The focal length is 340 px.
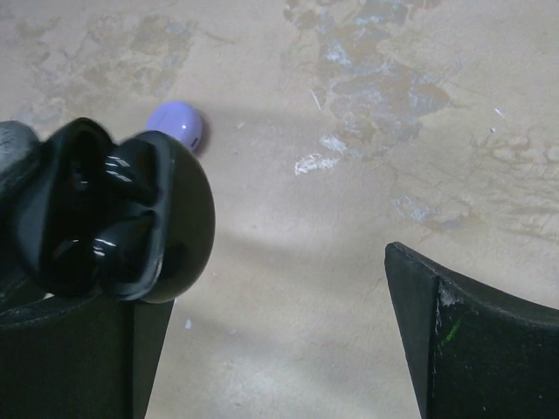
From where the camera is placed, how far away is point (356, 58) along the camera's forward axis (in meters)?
0.257

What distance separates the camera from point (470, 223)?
21.3 centimetres

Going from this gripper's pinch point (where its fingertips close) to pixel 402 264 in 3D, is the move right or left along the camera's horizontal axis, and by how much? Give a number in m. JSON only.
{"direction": "right", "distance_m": 0.045}

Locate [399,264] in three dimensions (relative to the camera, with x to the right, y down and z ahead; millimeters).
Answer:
(44, 19, 132)

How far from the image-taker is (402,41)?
0.249m

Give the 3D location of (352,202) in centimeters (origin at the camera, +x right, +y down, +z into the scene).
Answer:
(4.7, -0.8, 23.8)

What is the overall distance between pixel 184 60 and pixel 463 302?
308mm

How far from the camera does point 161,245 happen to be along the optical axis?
88mm

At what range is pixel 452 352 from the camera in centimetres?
9.1

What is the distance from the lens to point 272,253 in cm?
24.9

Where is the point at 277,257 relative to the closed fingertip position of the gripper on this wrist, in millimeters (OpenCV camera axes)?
(-5, 16, 98)

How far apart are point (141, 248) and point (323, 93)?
211mm

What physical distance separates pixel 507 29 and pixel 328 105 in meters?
0.127

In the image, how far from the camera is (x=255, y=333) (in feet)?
0.793

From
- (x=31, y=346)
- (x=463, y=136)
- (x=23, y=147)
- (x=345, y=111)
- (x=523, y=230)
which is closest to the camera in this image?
(x=31, y=346)

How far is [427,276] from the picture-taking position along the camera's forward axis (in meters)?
0.106

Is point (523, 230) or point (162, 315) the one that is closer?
point (162, 315)

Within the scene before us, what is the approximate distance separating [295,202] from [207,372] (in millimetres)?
139

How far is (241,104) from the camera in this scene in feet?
0.923

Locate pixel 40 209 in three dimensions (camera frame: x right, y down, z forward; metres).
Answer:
(-0.058, -0.001, 0.080)

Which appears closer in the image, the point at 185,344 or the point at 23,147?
the point at 23,147

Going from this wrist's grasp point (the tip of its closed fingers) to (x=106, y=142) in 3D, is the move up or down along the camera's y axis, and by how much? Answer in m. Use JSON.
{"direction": "up", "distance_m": 0.035}

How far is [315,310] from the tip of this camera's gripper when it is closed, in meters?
0.099

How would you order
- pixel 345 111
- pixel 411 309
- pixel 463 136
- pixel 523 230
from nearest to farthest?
pixel 411 309
pixel 523 230
pixel 463 136
pixel 345 111

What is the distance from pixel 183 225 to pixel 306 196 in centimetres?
16.2

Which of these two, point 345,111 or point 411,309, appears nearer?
point 411,309

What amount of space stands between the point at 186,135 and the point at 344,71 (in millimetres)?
132
